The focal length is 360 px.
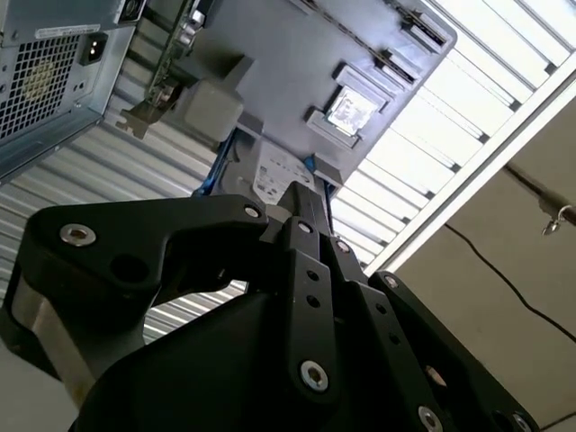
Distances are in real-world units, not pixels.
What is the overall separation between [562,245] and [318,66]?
5.017ft

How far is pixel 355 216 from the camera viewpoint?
1.357 feet

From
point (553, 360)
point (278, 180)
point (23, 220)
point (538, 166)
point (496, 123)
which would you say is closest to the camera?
point (278, 180)

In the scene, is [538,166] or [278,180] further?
[538,166]

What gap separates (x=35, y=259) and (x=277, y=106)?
299 mm

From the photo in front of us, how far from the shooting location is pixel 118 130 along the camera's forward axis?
361 millimetres

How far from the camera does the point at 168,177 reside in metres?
0.389

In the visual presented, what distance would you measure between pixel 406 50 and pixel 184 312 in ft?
1.381

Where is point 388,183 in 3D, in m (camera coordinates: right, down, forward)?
(0.111, -0.035, 0.390)

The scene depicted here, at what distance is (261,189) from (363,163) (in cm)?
15.0

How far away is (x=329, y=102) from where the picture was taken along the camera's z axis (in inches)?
13.24

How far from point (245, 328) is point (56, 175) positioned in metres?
0.401

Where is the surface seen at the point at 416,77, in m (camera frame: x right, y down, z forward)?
(0.111, -0.118, 0.304)

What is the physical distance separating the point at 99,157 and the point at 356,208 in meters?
0.286

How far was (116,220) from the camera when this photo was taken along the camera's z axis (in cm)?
7.9

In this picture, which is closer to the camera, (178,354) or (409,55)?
(178,354)

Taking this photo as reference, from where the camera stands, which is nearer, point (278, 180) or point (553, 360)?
point (278, 180)

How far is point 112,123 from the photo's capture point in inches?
14.07

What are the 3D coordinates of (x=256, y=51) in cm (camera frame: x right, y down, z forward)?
(-2.8, -14.5, 31.4)

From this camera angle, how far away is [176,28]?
24.1 cm

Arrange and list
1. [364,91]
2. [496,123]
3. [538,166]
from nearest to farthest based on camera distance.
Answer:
1. [364,91]
2. [496,123]
3. [538,166]

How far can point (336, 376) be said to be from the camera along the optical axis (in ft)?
0.210

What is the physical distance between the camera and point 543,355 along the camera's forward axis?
1741 mm
